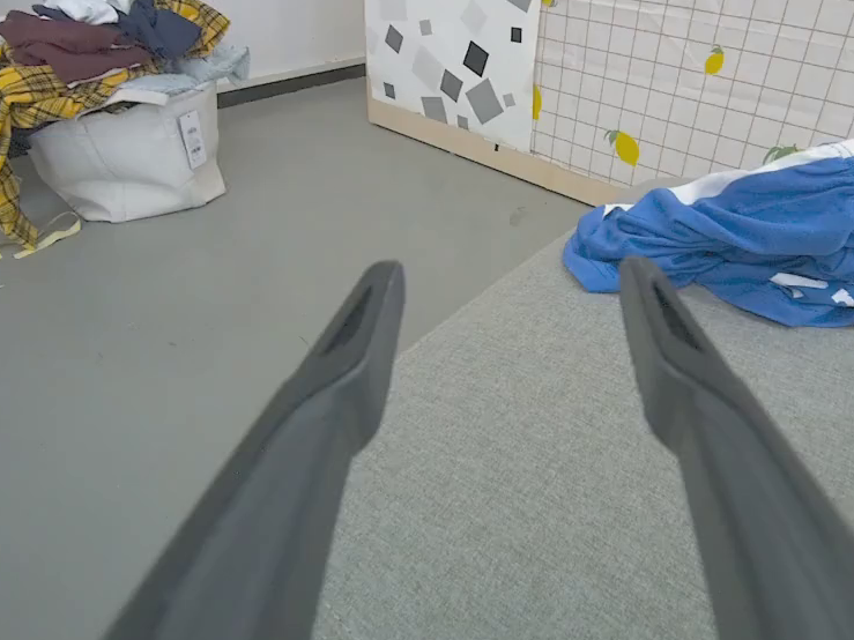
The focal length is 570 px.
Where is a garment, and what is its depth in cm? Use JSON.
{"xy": [767, 242], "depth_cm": 33.4}
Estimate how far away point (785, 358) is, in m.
0.325
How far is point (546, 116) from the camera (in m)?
1.265
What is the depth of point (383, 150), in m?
1.540
